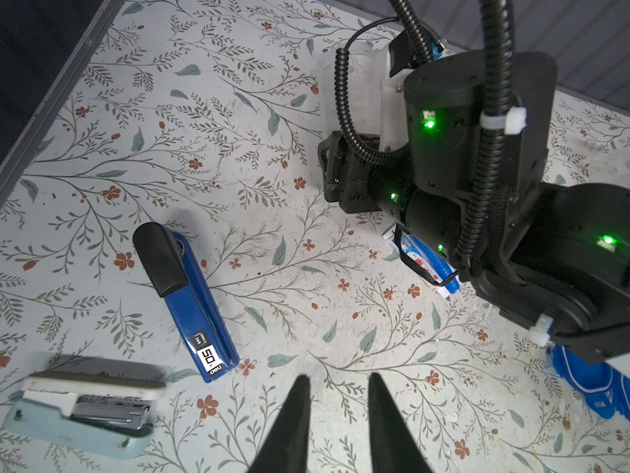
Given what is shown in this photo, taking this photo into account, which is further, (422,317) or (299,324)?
(422,317)

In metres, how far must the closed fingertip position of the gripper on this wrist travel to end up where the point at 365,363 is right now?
0.224

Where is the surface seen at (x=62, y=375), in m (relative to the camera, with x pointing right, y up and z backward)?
(-0.213, -0.111, -0.243)

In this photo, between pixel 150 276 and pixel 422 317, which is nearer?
pixel 150 276

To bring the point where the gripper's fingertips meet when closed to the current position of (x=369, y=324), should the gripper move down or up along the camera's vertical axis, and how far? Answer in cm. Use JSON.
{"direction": "down", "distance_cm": 4.7}

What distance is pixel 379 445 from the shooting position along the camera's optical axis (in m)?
0.068

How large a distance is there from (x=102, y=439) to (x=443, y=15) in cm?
71.4

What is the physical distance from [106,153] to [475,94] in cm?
37.5

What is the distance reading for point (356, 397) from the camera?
284mm

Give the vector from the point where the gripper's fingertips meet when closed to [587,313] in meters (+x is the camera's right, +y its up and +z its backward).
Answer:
(0.114, 0.018, -0.013)

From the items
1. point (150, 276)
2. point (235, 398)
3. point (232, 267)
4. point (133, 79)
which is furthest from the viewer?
point (133, 79)

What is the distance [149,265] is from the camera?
0.244 metres

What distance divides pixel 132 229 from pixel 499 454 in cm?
47.4

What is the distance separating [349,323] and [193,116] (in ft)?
1.021

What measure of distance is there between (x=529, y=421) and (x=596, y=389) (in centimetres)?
10.9

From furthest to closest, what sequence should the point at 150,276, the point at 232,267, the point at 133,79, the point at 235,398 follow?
the point at 133,79
the point at 232,267
the point at 235,398
the point at 150,276

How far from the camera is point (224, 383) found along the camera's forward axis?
0.273m

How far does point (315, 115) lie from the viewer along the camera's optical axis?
382mm

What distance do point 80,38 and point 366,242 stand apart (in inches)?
18.62

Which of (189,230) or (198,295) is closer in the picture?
(198,295)

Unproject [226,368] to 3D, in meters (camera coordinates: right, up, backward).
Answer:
(-0.080, -0.114, -0.251)

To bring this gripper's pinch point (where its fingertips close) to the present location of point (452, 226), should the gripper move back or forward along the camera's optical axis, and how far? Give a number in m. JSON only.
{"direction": "forward", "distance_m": 0.053}

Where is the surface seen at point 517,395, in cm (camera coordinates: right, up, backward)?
(25.2, -18.5, -30.8)

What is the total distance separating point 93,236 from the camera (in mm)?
295

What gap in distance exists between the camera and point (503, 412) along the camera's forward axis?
300 millimetres

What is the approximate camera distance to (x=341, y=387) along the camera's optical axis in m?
0.285

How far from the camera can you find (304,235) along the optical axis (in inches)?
12.93
